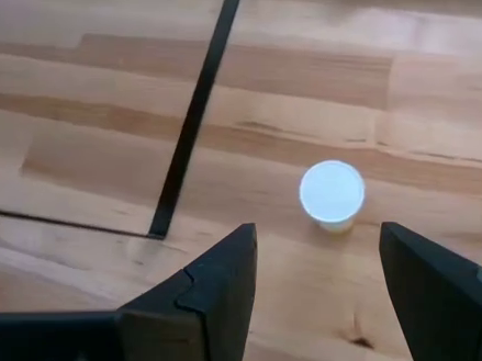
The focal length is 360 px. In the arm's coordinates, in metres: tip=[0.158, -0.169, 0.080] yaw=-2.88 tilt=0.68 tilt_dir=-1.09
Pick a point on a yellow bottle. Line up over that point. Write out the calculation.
Yellow bottle: pixel (332, 193)
Going straight down, the gripper lands at: (339, 258)
Gap right in the image ≈ 0.002 m
Gap up in the image ≈ 0.021 m
Image right, in the arm's axes = (cos(yaw), sin(yaw)) = (cos(-2.88), sin(-2.88)) = (-0.966, -0.259)
Image up, in the arm's axes = (-sin(yaw), cos(yaw)) = (0.259, -0.966)
Move = gap right * image right + gap up * image up = 0.002 * (-0.966, -0.259) + 0.021 * (0.259, -0.966) = (0.004, -0.021) m
Target = tip + move = (0.158, -0.169) + (0.004, -0.021) = (0.162, -0.190) m
Length of the move = sqrt(0.004^2 + (-0.021)^2) = 0.021 m
Lined up to begin with (within 0.02 m)? 0.021 >= 0.02, so no
